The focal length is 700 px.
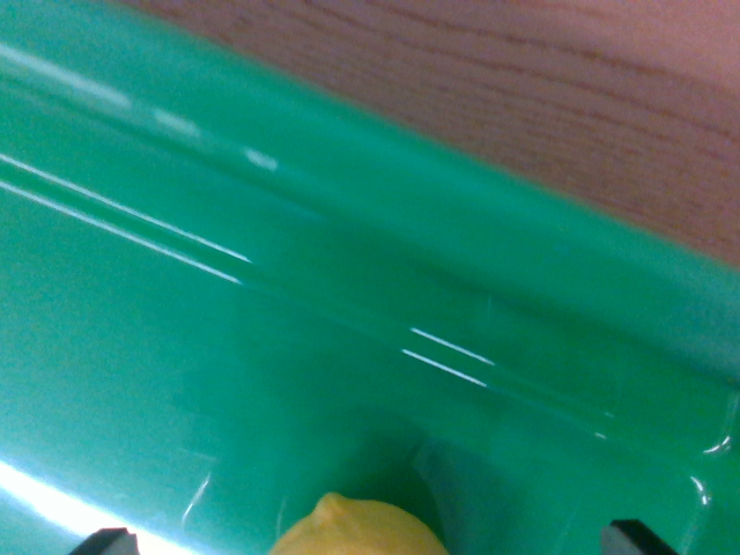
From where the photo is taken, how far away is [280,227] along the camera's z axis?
20.1 centimetres

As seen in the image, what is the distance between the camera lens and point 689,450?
0.206m

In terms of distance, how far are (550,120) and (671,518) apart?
0.396 ft

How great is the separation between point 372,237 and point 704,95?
105mm

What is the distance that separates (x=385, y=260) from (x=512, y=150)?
0.161 ft

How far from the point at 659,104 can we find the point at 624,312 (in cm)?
6.1

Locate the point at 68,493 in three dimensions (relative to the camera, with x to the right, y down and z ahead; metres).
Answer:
(-0.086, 0.059, 0.201)

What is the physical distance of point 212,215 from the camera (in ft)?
0.656

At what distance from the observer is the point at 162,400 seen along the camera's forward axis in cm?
20.1

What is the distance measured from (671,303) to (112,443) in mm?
166

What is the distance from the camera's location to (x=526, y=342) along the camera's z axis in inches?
8.07

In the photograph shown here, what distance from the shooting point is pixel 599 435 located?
0.206 meters

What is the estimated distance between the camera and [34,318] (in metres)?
0.199

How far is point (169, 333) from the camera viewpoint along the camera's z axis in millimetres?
201

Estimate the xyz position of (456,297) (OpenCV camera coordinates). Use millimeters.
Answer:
(23, 4, 204)

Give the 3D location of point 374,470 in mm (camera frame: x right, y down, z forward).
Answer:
(0, 53, 205)

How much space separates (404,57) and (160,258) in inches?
3.54

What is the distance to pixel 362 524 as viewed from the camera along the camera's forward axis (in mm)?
171
